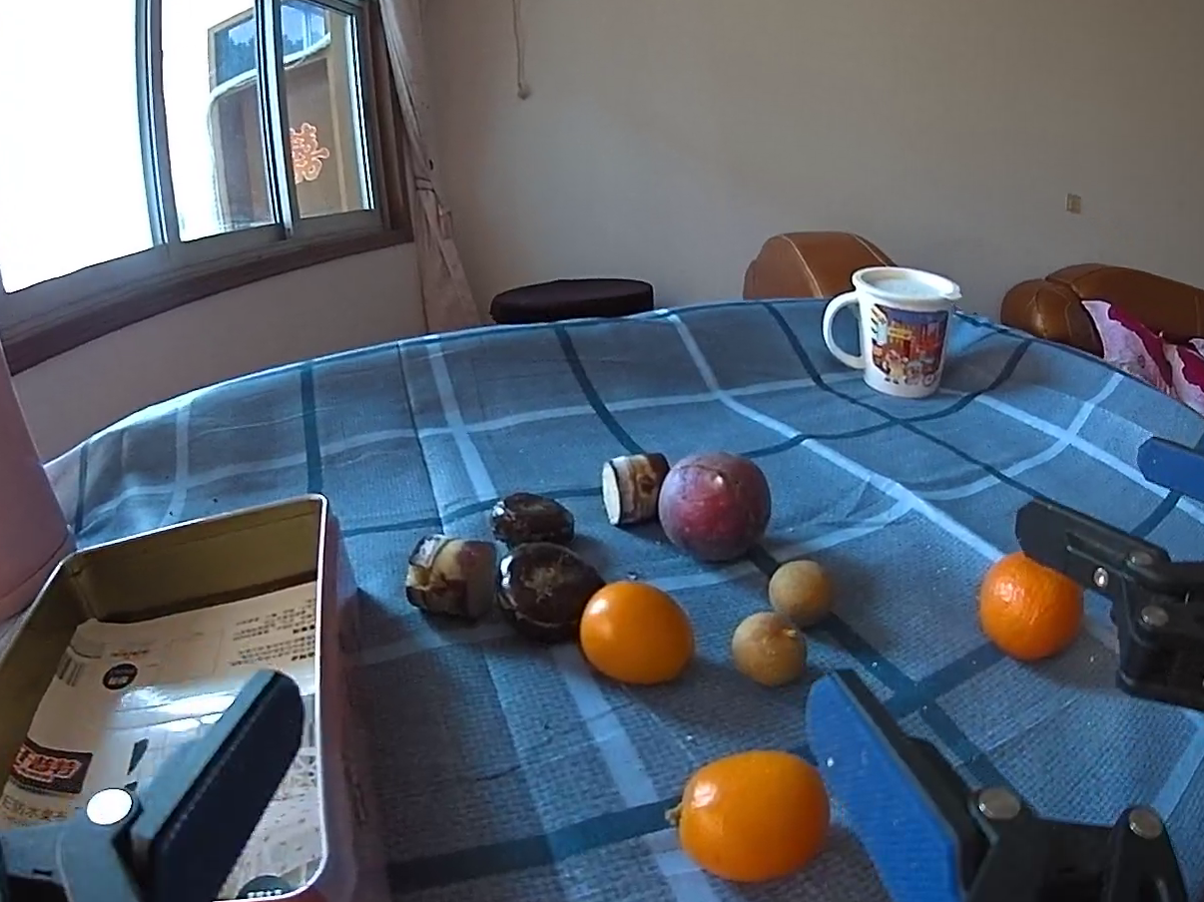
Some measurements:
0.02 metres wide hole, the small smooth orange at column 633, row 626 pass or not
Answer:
No
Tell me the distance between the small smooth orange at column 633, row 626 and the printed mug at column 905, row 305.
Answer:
~38.6 centimetres
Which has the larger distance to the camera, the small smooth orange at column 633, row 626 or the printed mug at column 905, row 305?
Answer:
The printed mug
